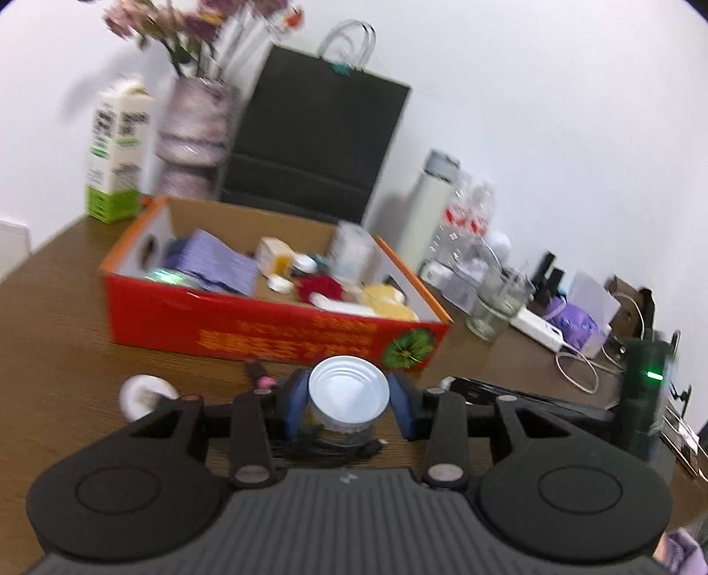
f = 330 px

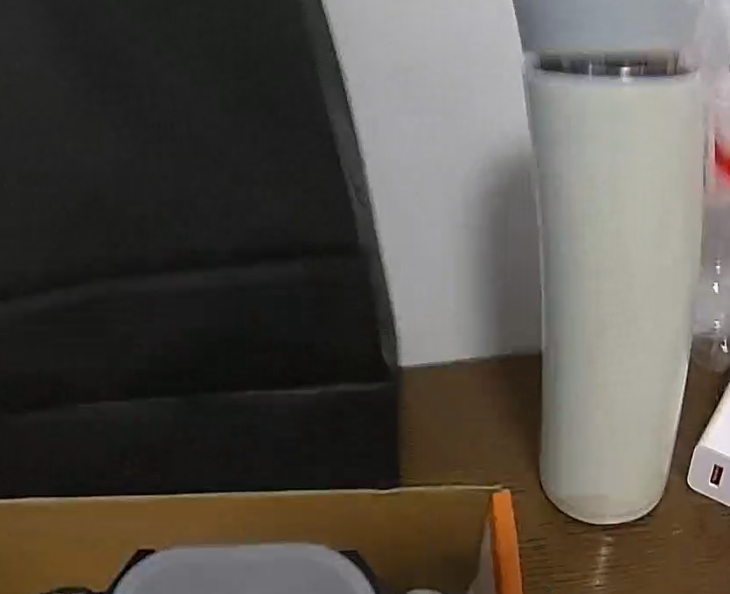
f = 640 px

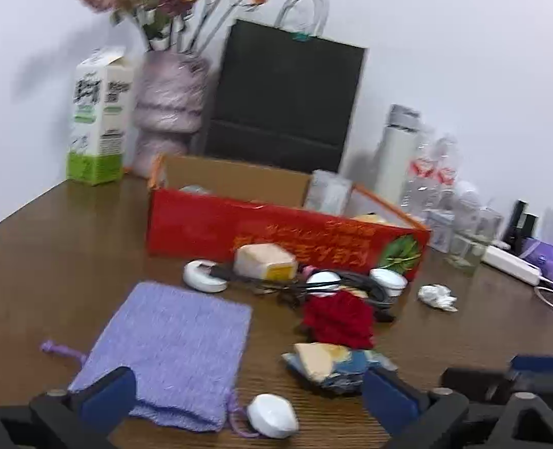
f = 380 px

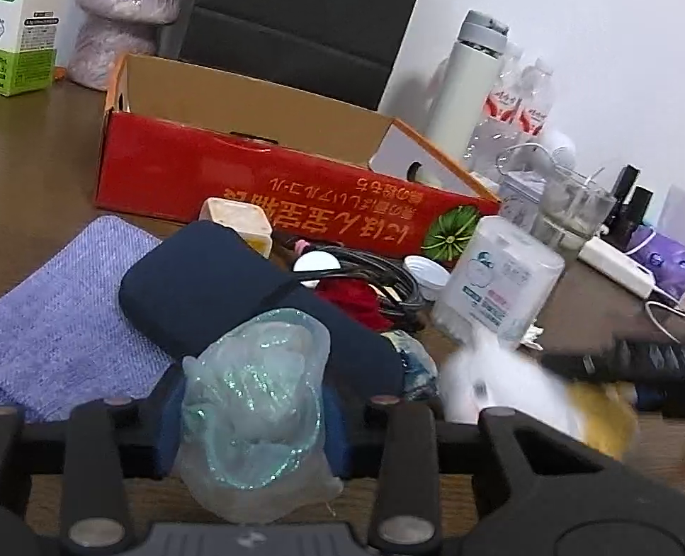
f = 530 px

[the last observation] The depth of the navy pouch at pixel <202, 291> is 24 centimeters.
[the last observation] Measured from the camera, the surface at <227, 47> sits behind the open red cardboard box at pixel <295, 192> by 20 centimeters.
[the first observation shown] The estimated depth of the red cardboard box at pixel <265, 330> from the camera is 26 centimeters.
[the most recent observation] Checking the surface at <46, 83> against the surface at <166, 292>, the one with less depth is the surface at <166, 292>.
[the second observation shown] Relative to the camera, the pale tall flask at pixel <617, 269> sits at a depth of 21 centimeters.
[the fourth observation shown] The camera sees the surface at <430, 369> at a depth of 26 centimeters.
